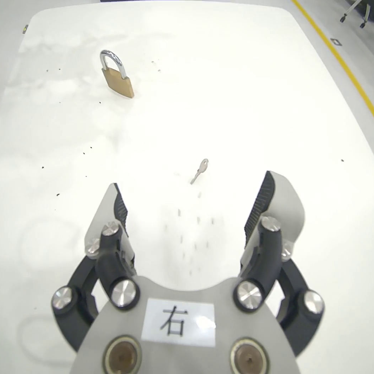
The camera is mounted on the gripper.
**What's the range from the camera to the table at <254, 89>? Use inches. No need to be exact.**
about 11 in

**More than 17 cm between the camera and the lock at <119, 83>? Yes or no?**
yes

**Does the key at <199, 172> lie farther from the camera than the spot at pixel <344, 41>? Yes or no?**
no

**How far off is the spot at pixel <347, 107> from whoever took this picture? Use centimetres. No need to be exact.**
about 29 cm

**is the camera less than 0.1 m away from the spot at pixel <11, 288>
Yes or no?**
no

